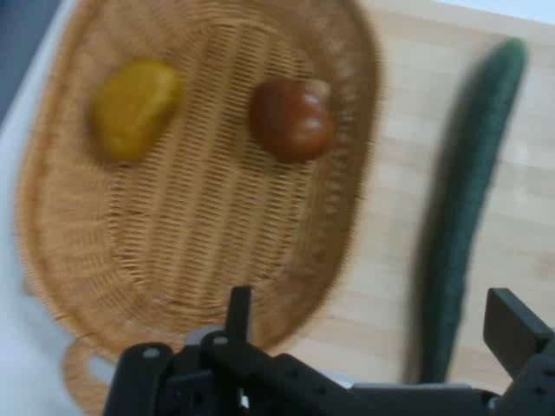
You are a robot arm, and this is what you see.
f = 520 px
Input: How long does the yellow fruit near (133,106) measure from end to end? No need to be exact. Reply in plain English.
Output: That's around 9 centimeters.
Input: Depth estimate for the yellow fruit near (133,106), please. No need to be exact. Reply in plain English.
Output: The yellow fruit near (133,106) sits about 42 centimeters away.
